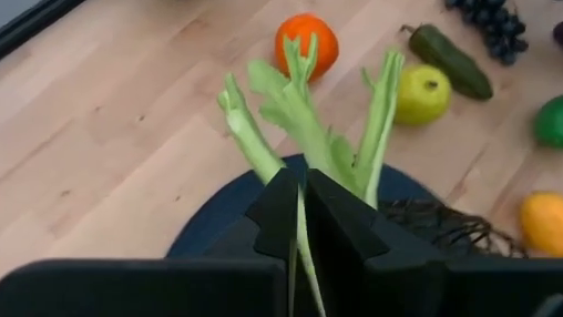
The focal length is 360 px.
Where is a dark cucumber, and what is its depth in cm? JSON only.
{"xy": [431, 45], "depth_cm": 45.0}
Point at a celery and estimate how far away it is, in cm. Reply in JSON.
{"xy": [286, 109], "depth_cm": 22.4}
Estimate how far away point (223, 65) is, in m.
0.443
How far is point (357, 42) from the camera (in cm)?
47.2
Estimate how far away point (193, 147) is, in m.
0.409
